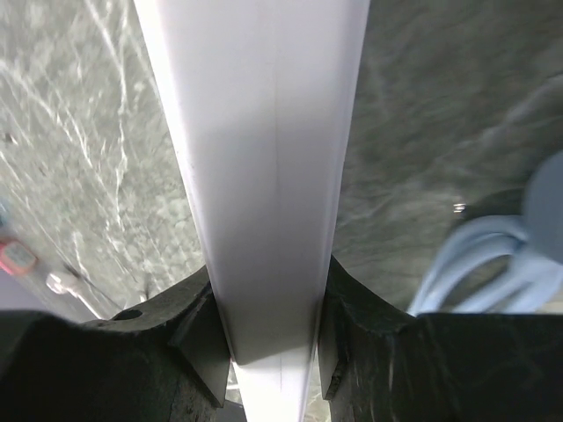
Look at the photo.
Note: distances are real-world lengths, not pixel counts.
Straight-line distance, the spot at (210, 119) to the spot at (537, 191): 4.6 inches.
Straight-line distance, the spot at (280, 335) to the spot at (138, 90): 6.3 inches.
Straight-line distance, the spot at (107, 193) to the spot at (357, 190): 8.7 inches.
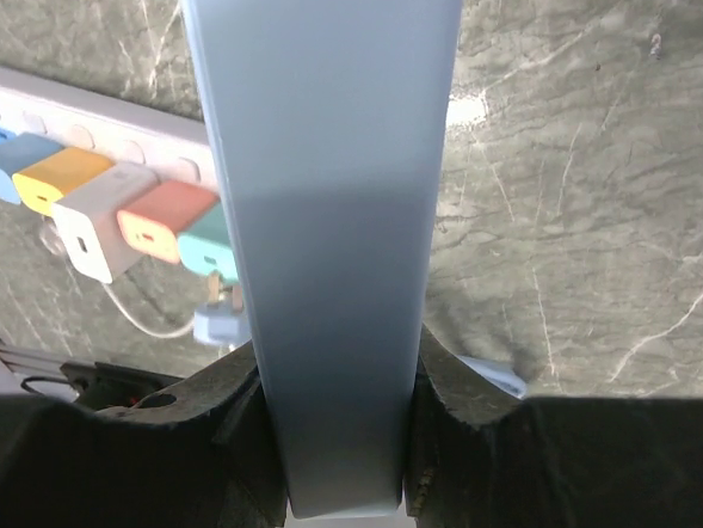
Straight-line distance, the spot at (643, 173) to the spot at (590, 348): 4.7 inches.
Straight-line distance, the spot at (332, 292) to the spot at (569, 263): 8.9 inches.
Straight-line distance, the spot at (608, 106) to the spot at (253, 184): 7.9 inches.
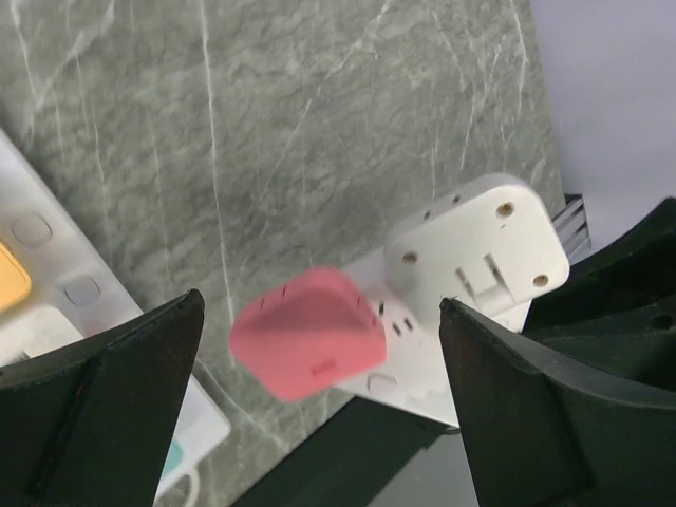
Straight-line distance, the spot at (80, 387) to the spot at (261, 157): 10.3 inches.
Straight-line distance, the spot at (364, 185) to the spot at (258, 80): 5.1 inches.
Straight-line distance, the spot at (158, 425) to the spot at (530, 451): 3.7 inches.
